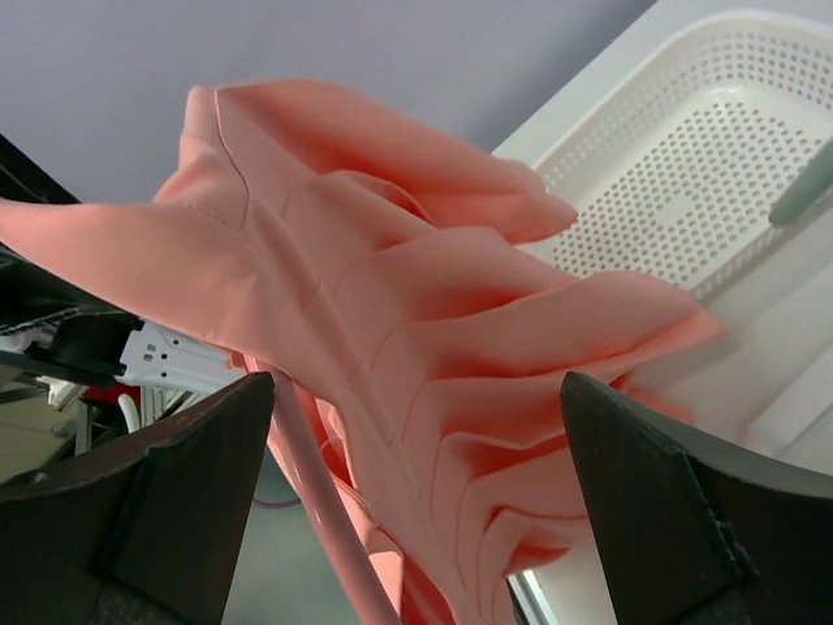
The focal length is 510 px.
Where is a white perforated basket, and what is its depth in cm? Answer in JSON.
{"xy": [672, 172], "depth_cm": 55.8}
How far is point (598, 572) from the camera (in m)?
0.468
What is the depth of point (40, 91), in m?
0.538
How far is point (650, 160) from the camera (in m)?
0.572
